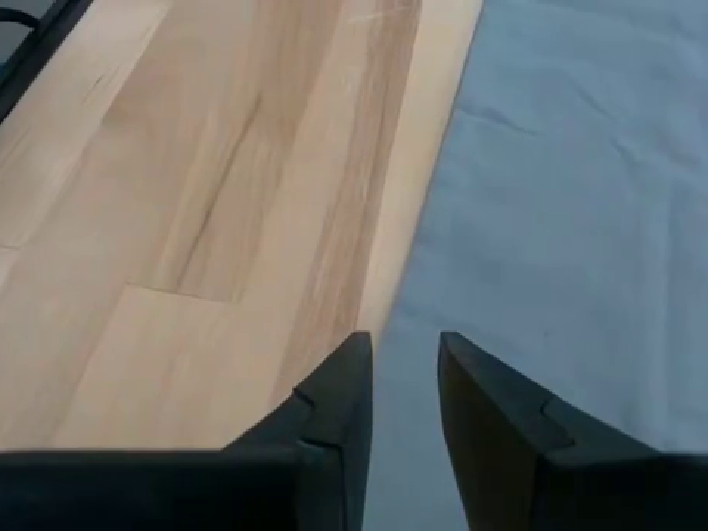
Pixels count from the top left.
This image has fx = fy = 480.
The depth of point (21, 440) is 16.0 centimetres.
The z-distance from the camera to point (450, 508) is 15.6 centimetres.
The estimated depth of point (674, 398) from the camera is 17.6 centimetres.
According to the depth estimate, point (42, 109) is 22.1 centimetres from the camera.
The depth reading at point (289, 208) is 20.6 centimetres.
